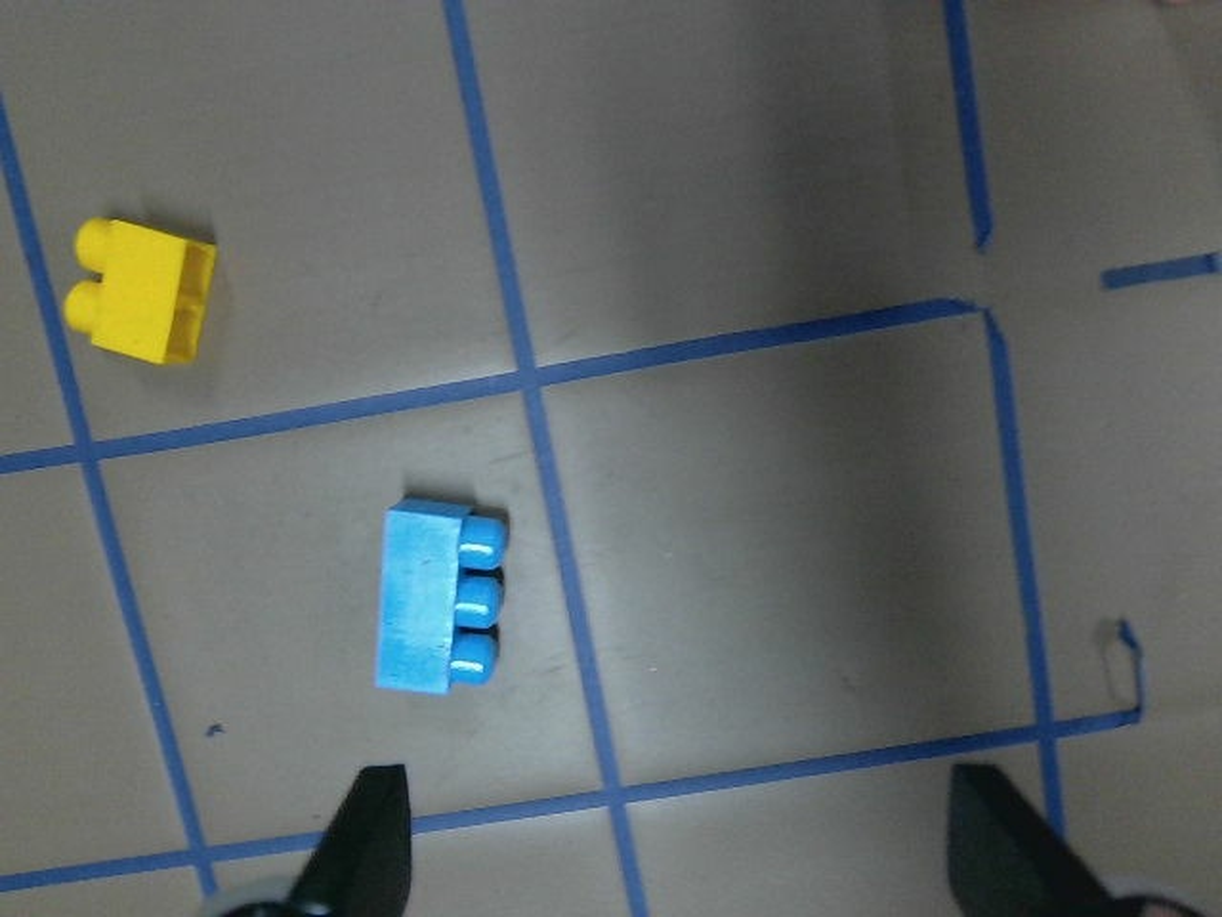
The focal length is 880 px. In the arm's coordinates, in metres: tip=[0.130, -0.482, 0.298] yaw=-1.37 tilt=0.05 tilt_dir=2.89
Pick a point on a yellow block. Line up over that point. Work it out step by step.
Yellow block: pixel (146, 306)
Where the gripper would land: (653, 483)
Offset right in the picture ≈ -0.244 m
Offset up in the picture ≈ 0.093 m
Picture right, in the arm's axes = (cos(yaw), sin(yaw)) = (cos(-1.37), sin(-1.37)) = (0.199, -0.980)
Picture up, in the arm's axes = (-sin(yaw), cos(yaw)) = (0.980, 0.199)
Move = offset right · picture right + offset up · picture up = -0.244 · (0.199, -0.980) + 0.093 · (0.980, 0.199) = (0.043, 0.258) m
New position = tip + move = (0.130, -0.482) + (0.043, 0.258) = (0.173, -0.224) m
Length of the move = √(0.043² + 0.258²) = 0.262 m
Lined up already (within 0.02 m)? 0.262 ≥ 0.02, so no
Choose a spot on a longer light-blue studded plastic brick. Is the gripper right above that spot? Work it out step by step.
Longer light-blue studded plastic brick: pixel (440, 606)
Where the gripper would land: (653, 483)
Offset right in the picture ≈ -0.107 m
Offset up in the picture ≈ -0.056 m
Picture right, in the arm's axes = (cos(yaw), sin(yaw)) = (cos(-1.37), sin(-1.37)) = (0.199, -0.980)
Picture up, in the arm's axes = (-sin(yaw), cos(yaw)) = (0.980, 0.199)
Move = offset right · picture right + offset up · picture up = -0.107 · (0.199, -0.980) + (-0.056) · (0.980, 0.199) = (-0.076, 0.094) m
New position = tip + move = (0.130, -0.482) + (-0.076, 0.094) = (0.054, -0.388) m
Length of the move = √((-0.076)² + 0.094²) = 0.121 m
Lined up (within 0.02 m)? 0.121 ≥ 0.02, so no
